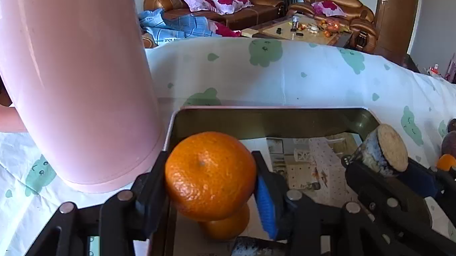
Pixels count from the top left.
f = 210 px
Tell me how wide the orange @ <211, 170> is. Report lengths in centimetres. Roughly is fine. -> About 4 cm across.
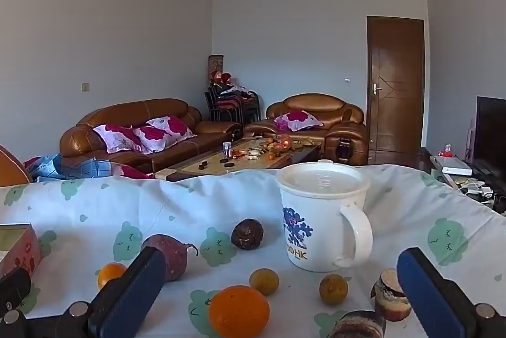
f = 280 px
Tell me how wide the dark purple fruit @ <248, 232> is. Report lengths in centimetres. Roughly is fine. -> About 4 cm across.
